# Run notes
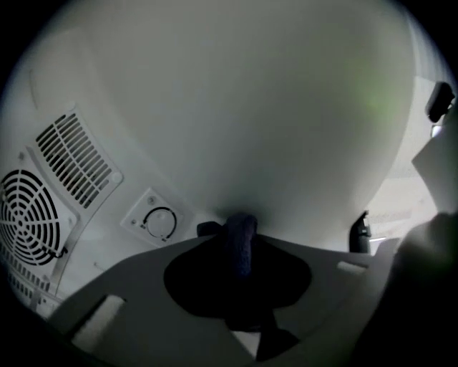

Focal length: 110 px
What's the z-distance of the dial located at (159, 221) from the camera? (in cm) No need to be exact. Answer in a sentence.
The distance from the camera to the dial located at (159, 221) is 12 cm.
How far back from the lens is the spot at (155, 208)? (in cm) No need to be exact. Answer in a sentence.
From the viewpoint of this photo, the spot at (155, 208) is 12 cm away.
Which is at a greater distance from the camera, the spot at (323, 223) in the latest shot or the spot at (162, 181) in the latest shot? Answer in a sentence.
Of the spot at (323, 223) in the latest shot and the spot at (162, 181) in the latest shot, the one farther from the camera is the spot at (162, 181) in the latest shot.
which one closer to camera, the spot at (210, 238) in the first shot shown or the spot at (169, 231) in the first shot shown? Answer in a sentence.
Looking at the spot at (210, 238) in the first shot shown and the spot at (169, 231) in the first shot shown, what sits nearer the lens is the spot at (210, 238) in the first shot shown.
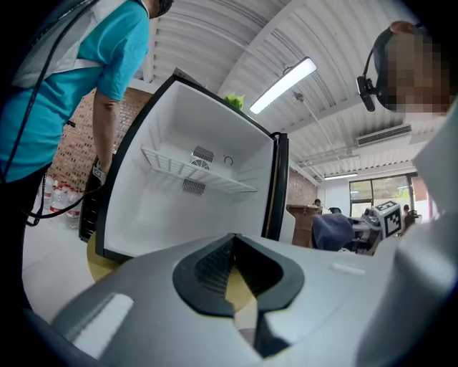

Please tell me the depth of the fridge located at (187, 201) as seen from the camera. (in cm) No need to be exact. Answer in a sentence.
Seen from the camera, the fridge located at (187, 201) lies at a depth of 40 cm.
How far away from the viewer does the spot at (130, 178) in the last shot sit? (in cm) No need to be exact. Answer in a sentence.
Relative to the camera, the spot at (130, 178) in the last shot sits at a depth of 19 cm.
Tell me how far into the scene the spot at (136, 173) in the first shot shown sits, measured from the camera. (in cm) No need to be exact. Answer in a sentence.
Looking through the camera, the spot at (136, 173) in the first shot shown is about 10 cm away.
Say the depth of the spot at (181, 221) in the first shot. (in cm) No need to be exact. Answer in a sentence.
The camera's distance to the spot at (181, 221) in the first shot comes out to 14 cm.
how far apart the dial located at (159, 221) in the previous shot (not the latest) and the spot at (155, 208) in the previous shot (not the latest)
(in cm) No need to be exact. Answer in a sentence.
The straight-line distance between the dial located at (159, 221) in the previous shot (not the latest) and the spot at (155, 208) in the previous shot (not the latest) is 2 cm.
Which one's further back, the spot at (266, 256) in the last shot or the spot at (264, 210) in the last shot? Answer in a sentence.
In terms of distance to the camera, between the spot at (266, 256) in the last shot and the spot at (264, 210) in the last shot the larger belongs to the spot at (264, 210) in the last shot.
